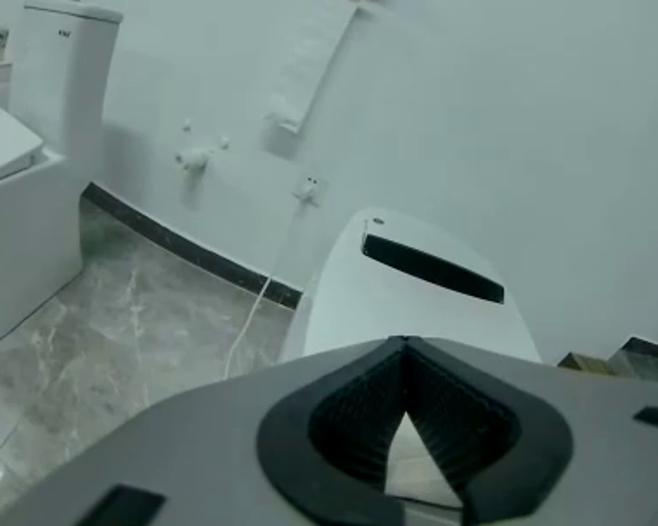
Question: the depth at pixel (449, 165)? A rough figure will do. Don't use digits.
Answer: twenty-three inches

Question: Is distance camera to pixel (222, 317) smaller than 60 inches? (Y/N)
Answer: Y

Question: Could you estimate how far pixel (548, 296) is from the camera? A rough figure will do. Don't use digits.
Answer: twenty-eight inches

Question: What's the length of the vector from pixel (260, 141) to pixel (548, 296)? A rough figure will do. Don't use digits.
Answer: forty-one inches

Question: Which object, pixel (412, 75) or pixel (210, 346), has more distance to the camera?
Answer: pixel (210, 346)

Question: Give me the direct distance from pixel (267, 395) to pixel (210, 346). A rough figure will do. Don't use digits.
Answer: thirty inches

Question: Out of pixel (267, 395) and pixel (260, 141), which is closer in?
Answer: pixel (267, 395)

